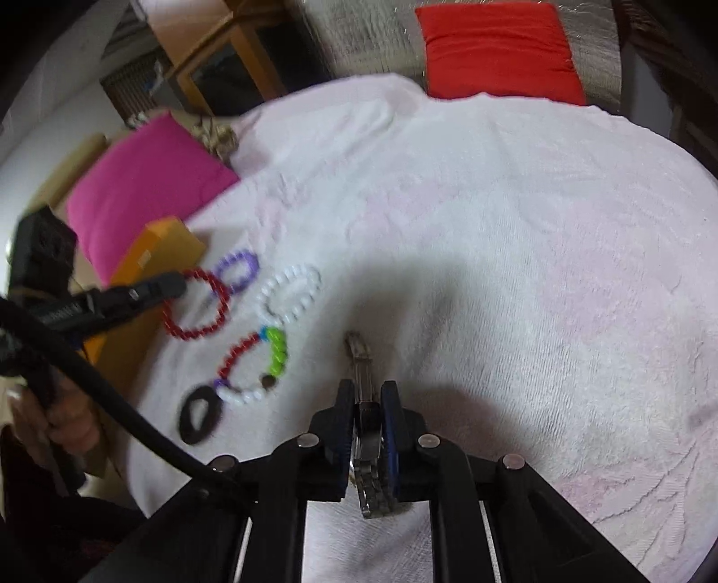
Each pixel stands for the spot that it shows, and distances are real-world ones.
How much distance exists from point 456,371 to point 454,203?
5.22 inches

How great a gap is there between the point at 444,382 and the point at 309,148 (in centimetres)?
45.3

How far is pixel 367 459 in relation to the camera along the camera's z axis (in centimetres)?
11.1

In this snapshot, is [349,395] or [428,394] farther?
[428,394]

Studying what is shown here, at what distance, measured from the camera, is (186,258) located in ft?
0.93

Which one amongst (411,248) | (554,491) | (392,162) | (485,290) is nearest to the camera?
(554,491)

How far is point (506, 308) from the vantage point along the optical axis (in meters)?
0.14

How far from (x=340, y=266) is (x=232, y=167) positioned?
555 millimetres

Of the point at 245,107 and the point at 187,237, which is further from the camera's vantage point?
the point at 245,107

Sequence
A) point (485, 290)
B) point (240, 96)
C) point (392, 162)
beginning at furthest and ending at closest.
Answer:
point (240, 96), point (392, 162), point (485, 290)

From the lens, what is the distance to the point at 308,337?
0.594ft

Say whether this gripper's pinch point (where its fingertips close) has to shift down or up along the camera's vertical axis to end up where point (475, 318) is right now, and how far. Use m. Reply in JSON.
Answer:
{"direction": "up", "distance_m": 0.035}

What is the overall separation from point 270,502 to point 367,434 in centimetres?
5.7

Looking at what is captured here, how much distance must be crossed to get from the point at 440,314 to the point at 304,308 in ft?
0.32

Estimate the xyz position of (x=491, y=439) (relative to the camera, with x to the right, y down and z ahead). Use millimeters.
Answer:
(60, 58, 109)

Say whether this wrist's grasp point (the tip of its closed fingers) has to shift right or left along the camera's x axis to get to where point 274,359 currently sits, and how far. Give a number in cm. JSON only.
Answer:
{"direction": "left", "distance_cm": 6.0}

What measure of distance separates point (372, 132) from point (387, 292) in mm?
321

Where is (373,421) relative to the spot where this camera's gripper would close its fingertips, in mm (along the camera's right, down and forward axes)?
(3, 6, -24)

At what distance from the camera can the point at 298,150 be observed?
1.454 ft

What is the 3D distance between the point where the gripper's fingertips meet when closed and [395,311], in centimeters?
5.7

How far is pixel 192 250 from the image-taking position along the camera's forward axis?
288 mm

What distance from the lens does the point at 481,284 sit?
0.15 metres

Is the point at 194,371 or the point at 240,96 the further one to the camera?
the point at 240,96

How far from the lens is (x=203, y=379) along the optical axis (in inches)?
7.70

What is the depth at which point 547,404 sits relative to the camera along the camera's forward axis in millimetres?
107

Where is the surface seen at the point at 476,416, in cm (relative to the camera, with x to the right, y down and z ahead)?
(5.4, 4.8, 11.8)

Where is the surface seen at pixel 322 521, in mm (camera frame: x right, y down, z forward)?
(-22, 109, 115)
